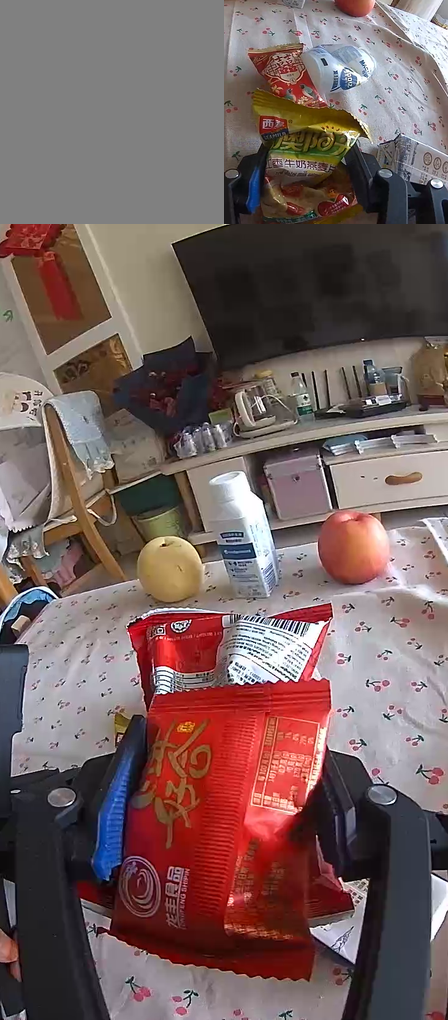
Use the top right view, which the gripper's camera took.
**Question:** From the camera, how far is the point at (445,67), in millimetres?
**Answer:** Along the camera's viewing axis, the point at (445,67) is 342 mm out.

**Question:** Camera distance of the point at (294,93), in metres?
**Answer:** In camera coordinates, the point at (294,93) has a depth of 0.135 m.

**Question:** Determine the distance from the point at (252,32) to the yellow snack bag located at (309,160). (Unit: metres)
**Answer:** The yellow snack bag located at (309,160) lies at a distance from the point at (252,32) of about 0.171 m.

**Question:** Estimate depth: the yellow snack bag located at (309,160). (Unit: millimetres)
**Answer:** The yellow snack bag located at (309,160) is at a depth of 95 mm.

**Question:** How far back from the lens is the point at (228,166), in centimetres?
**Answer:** From the viewpoint of this photo, the point at (228,166) is 10.6 cm away.

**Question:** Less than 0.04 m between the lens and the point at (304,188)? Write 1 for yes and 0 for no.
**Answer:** 0

